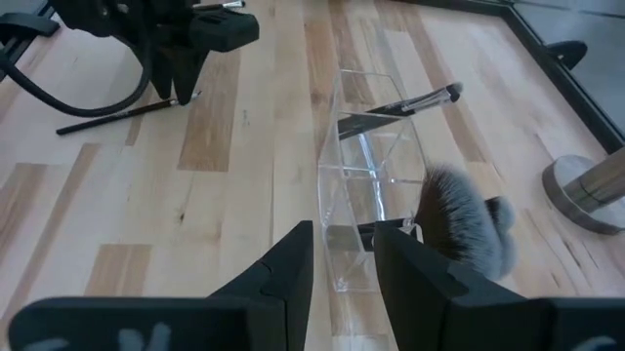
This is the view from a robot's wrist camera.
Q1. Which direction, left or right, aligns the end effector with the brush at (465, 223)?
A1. From what I can see, right.

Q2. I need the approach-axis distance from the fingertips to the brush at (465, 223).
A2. The brush at (465, 223) is 1.0in ahead.

